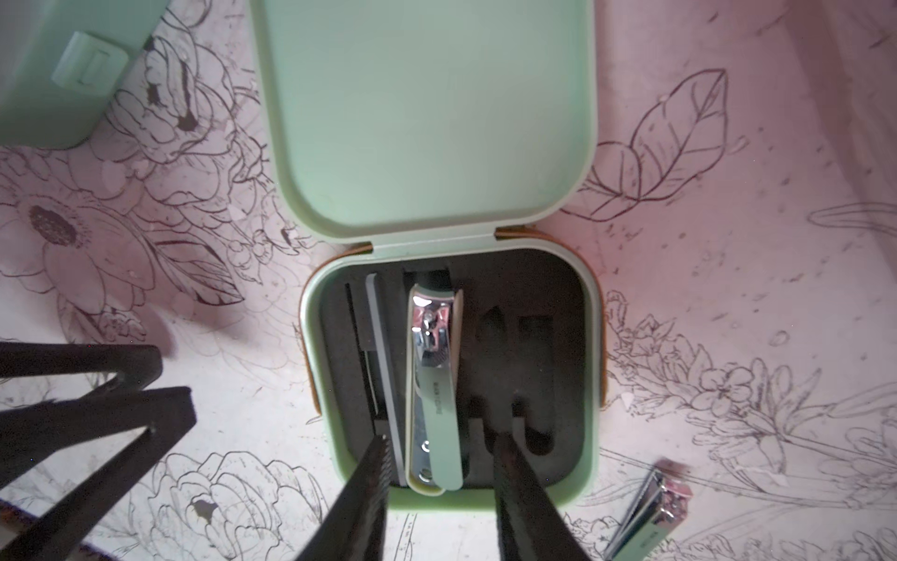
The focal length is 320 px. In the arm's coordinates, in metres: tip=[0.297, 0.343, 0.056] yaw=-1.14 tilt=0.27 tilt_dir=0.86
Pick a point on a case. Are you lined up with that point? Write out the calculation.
Case: pixel (431, 106)
Spot straight below the gripper: (450, 406)
Offset right in the picture ~ -0.008 m
Offset up in the picture ~ 0.097 m
Picture right, in the arm's axes = (cos(yaw), sin(yaw)) = (cos(-1.14), sin(-1.14)) = (0.418, -0.909)
Picture up, in the arm's axes = (-sin(yaw), cos(yaw)) = (0.909, 0.418)
Move = offset right * picture right + offset up * picture up = -0.008 * (0.418, -0.909) + 0.097 * (0.909, 0.418) = (0.085, 0.048) m
Goal = tip + move = (0.297, 0.343) + (0.085, 0.048) = (0.382, 0.391) m
Length of the move = sqrt(0.085**2 + 0.048**2) = 0.098 m
Lined up (within 0.02 m)? 0.098 >= 0.02, so no
